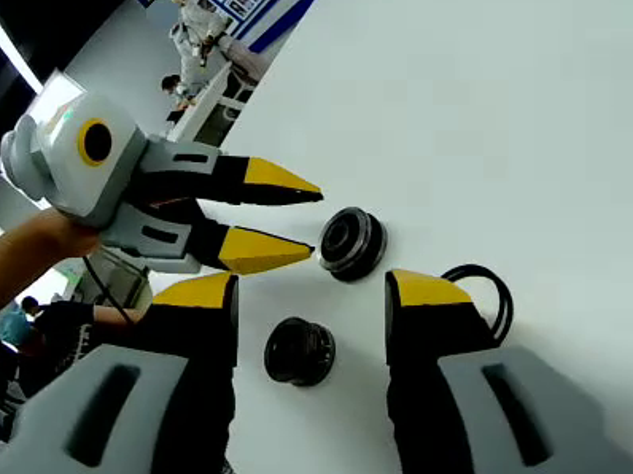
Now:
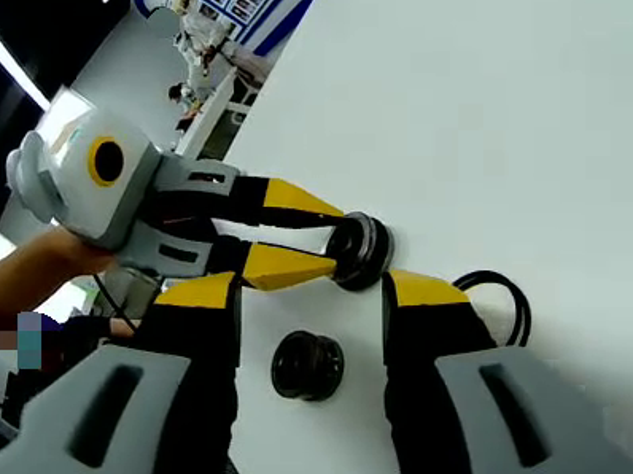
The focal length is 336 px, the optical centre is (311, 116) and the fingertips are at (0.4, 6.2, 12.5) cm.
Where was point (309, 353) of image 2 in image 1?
[303, 340]
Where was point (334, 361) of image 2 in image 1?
[326, 349]
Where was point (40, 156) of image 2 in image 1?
[33, 138]
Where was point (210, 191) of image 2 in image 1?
[193, 171]
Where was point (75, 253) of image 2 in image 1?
[64, 235]
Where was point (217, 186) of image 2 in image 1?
[200, 166]
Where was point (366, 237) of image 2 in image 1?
[362, 232]
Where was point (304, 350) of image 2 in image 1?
[298, 337]
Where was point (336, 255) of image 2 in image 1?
[333, 248]
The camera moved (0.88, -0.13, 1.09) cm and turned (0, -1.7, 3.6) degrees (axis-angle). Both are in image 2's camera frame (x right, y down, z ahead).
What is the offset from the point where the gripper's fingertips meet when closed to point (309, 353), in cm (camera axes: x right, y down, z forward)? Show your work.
Same point in image 1: (303, 340)
Lens distortion: too large to triangulate
Depth ≈ 13.8 cm
Right of the camera ≈ -0.1 cm
Down from the camera ≈ 11.9 cm
Offset = (right, down, depth) - fingertips = (-0.1, 11.9, 13.8) - (0.4, 6.2, 12.5) = (-0.5, 5.7, 1.3) cm
Between the fingers? no
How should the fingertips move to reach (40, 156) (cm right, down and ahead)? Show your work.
Same point in image 1: (33, 138)
Lens distortion: too large to triangulate
Depth ≈ 14.6 cm
Right of the camera ≈ -15.6 cm
Down from the camera ≈ 2.3 cm
Offset = (right, down, depth) - fingertips = (-15.6, 2.3, 14.6) - (0.4, 6.2, 12.5) = (-16.0, -3.9, 2.1) cm
Between the fingers? no
